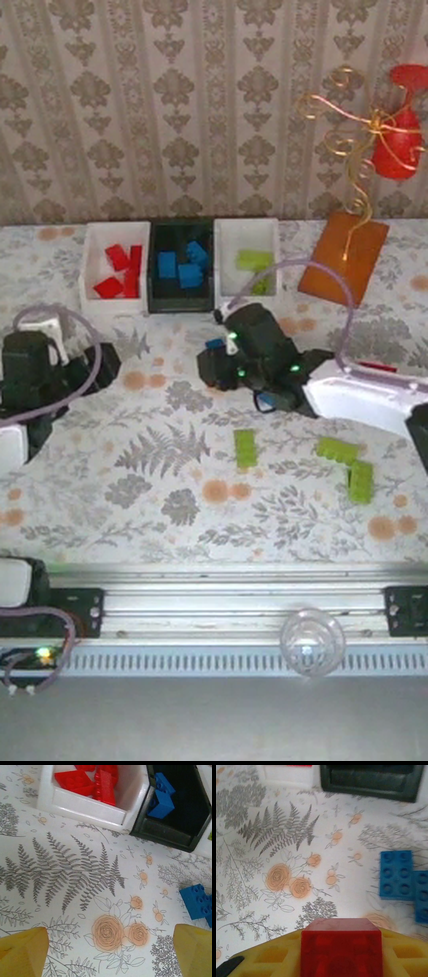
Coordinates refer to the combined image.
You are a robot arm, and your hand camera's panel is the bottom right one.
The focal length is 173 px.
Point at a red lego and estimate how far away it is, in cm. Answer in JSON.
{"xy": [340, 943], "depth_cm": 6.6}
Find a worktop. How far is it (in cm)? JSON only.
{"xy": [262, 831], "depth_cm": 28.1}
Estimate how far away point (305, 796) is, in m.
0.276
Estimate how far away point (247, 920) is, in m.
0.230
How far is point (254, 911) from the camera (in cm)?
23.1
